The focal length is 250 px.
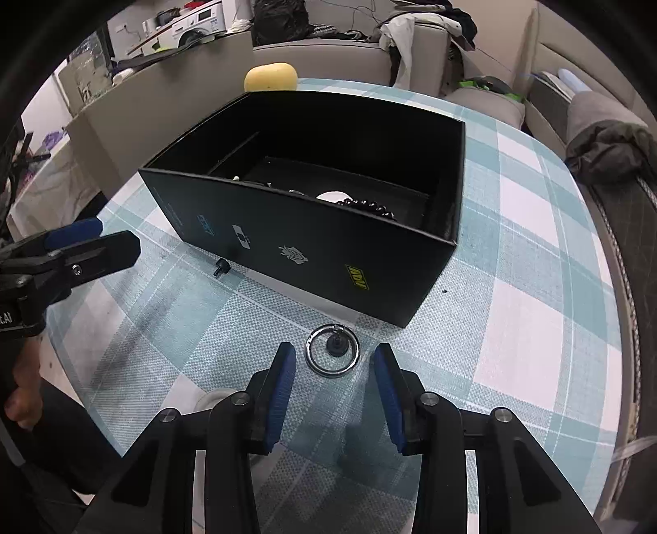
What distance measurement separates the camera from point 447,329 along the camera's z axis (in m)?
0.13

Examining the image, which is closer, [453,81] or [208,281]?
[208,281]

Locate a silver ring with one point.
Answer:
(333, 355)

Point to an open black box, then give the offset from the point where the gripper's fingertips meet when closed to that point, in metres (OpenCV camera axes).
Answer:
(312, 247), offset (-0.011, -0.052, -0.025)

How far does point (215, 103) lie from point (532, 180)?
0.52 meters

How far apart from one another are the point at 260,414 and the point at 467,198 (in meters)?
0.22

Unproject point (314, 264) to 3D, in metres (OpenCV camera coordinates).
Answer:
(-0.010, -0.009, 0.116)

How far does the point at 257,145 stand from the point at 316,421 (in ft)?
0.72

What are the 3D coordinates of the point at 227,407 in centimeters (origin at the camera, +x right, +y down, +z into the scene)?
(-3.2, 3.6, 6.3)

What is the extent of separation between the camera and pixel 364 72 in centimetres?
91.3

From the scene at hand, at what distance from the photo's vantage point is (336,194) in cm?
17.9

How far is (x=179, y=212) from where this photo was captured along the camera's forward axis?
0.13 metres

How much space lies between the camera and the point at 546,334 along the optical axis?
12.7 centimetres

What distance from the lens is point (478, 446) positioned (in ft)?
0.18

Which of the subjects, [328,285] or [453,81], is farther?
[453,81]

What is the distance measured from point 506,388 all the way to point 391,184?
0.557 ft

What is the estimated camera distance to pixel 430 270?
0.09 meters

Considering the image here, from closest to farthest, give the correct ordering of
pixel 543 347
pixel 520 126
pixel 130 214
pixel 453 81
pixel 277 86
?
pixel 543 347
pixel 130 214
pixel 277 86
pixel 520 126
pixel 453 81

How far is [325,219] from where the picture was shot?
0.09m

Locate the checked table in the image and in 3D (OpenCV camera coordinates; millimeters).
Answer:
[513,312], at (117, 19, 137)
